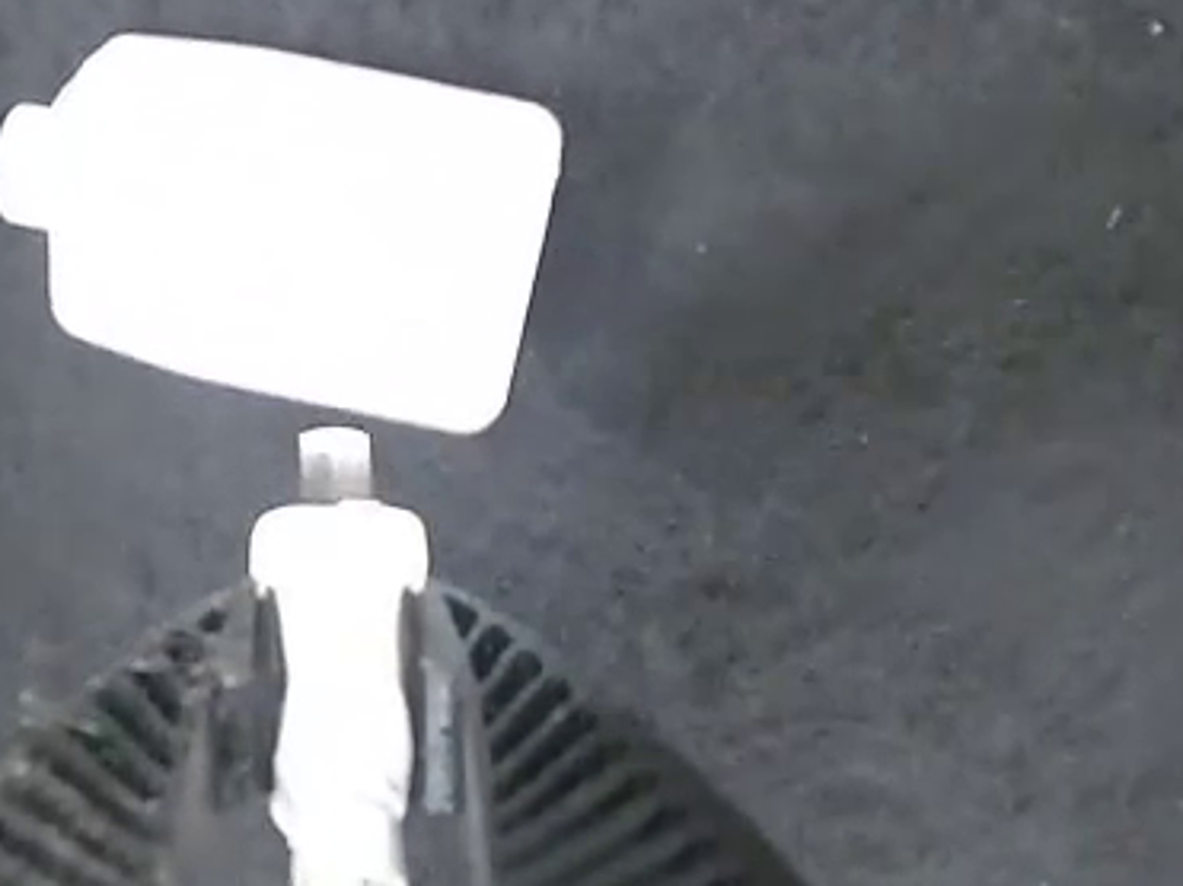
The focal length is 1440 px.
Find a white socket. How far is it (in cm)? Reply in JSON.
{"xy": [291, 231], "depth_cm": 14.0}
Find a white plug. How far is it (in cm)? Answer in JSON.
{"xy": [339, 686], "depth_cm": 12.4}
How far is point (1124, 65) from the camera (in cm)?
14.6
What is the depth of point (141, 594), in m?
0.19
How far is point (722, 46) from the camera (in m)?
0.15
